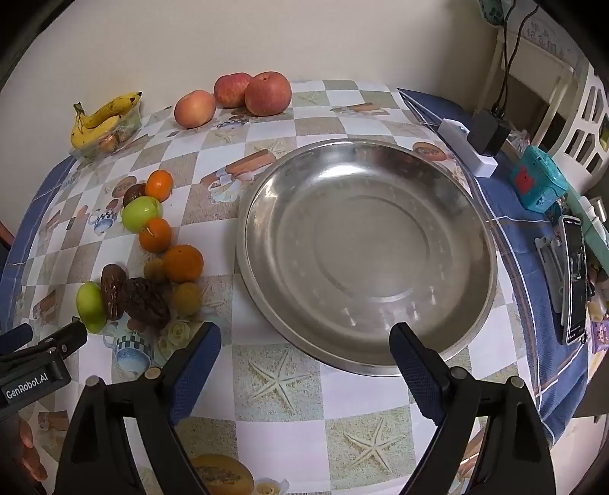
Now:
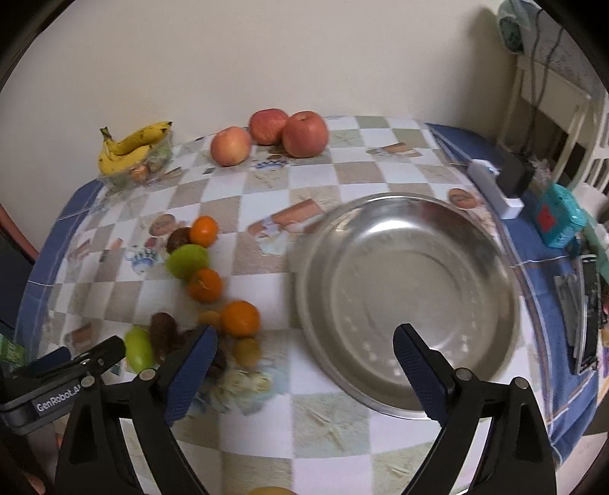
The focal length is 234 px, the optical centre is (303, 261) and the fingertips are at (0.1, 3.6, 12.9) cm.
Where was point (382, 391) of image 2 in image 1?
[336, 343]
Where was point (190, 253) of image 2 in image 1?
[142, 204]
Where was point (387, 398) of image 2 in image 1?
[343, 352]
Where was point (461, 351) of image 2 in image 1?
[429, 304]
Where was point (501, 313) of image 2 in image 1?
[474, 266]
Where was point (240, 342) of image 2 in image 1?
[181, 288]
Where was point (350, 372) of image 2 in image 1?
[297, 320]
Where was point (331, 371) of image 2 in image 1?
[275, 319]
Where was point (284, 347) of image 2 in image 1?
[227, 293]
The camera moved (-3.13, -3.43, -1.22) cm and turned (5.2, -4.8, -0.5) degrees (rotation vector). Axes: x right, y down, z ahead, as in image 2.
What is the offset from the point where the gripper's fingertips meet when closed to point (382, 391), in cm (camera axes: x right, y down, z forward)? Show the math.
Same point in image 1: (336, 343)
Lens distortion: too large to triangulate
Depth: about 16.3 cm
Right of the camera: about 6.5 cm
Down from the camera: about 10.6 cm
Offset = (right, down, depth) - fingertips = (6.5, 10.6, 16.3) - (0.1, 3.6, 12.9) = (6.4, 7.0, 3.4) cm
Between the fingers? no
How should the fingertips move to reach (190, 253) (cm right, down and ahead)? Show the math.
Same point in image 1: (142, 204)
Lens distortion: too large to triangulate
Depth: about 22.9 cm
Right of the camera: about -12.0 cm
Down from the camera: about -0.9 cm
Offset = (right, down, depth) - fingertips = (-12.0, -0.9, 22.9) - (0.1, 3.6, 12.9) = (-12.1, -4.5, 10.0) cm
Between the fingers? no
